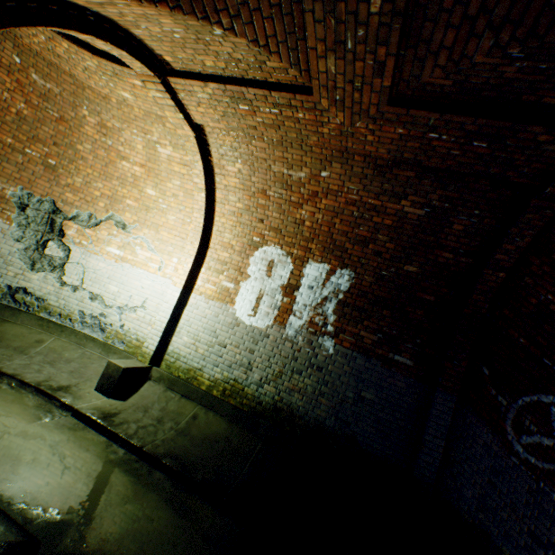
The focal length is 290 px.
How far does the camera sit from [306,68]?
304cm

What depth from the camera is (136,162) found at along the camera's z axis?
5822 millimetres

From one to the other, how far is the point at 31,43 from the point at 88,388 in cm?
534

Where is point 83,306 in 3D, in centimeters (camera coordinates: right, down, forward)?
(-407, 61, 604)

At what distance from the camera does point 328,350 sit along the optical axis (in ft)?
16.6

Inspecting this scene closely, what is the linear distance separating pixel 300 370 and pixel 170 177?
4.51m

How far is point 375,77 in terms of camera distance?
2.75 m

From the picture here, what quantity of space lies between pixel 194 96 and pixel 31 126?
3816 mm

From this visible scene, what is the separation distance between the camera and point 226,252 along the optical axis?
19.1 ft

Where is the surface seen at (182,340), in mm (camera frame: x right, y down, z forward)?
(-1866, 1232, 5671)

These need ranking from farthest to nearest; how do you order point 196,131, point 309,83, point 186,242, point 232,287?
point 186,242 > point 232,287 > point 196,131 > point 309,83

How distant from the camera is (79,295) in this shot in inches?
239

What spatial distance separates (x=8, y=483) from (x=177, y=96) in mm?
4810

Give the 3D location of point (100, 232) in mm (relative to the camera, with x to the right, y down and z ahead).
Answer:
(-3840, -988, 6250)

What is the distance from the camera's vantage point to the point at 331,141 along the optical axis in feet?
12.5

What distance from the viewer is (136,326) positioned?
5.92 metres

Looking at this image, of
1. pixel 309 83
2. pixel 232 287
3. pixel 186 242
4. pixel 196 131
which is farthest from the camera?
pixel 186 242

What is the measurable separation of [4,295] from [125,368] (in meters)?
3.25

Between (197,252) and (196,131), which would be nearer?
(196,131)

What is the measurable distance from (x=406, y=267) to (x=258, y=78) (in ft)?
11.4

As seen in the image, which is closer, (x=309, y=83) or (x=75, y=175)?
(x=309, y=83)

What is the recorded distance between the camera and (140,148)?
5607mm

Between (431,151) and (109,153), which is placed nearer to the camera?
(431,151)
